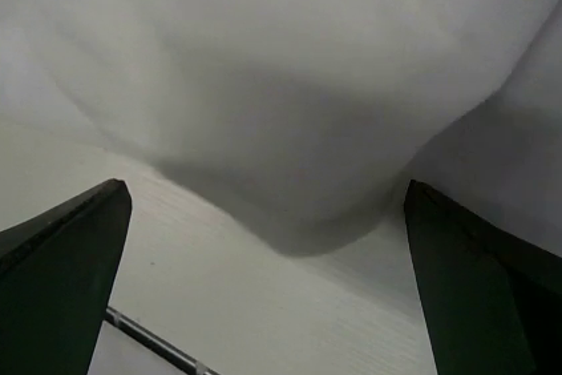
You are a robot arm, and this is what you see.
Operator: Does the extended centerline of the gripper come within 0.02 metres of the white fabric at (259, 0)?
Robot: no
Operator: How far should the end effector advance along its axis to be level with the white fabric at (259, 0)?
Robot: About 0.047 metres, forward only.
